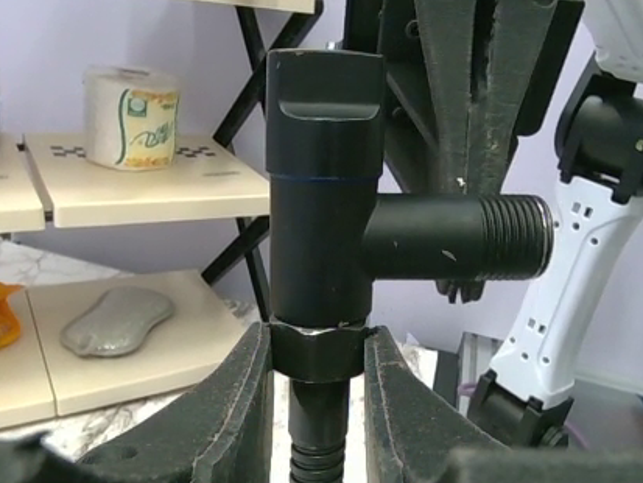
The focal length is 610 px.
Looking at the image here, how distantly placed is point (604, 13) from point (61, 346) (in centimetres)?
62.4

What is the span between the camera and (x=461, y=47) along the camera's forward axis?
0.16 m

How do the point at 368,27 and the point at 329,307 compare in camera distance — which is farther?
the point at 368,27

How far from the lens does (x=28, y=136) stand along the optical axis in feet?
2.39

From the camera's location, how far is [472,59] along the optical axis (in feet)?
0.52

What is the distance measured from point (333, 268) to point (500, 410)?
44.6cm

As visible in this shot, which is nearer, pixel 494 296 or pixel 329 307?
pixel 329 307

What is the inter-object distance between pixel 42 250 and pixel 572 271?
2.618 ft

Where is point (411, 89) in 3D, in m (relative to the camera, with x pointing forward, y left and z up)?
(0.184, -0.027, 0.046)

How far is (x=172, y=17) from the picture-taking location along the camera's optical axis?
816mm

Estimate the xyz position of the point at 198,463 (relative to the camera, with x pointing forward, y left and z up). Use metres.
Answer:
(0.071, 0.014, -0.026)

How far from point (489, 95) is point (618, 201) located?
342 millimetres

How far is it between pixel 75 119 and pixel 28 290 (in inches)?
10.46

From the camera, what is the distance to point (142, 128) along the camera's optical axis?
656 millimetres

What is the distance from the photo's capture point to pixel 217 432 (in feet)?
0.28

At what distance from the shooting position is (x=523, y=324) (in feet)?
1.68

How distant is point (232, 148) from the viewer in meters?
0.83

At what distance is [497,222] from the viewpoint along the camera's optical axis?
0.13m

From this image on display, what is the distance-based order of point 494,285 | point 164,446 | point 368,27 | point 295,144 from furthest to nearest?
point 494,285 > point 368,27 > point 295,144 > point 164,446

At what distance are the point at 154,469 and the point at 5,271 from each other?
2.976 ft

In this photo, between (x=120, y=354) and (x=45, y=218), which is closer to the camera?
(x=45, y=218)

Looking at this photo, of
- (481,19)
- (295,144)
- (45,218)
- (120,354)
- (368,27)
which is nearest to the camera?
(295,144)

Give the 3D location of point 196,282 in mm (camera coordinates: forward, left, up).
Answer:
(871, 175, -59)
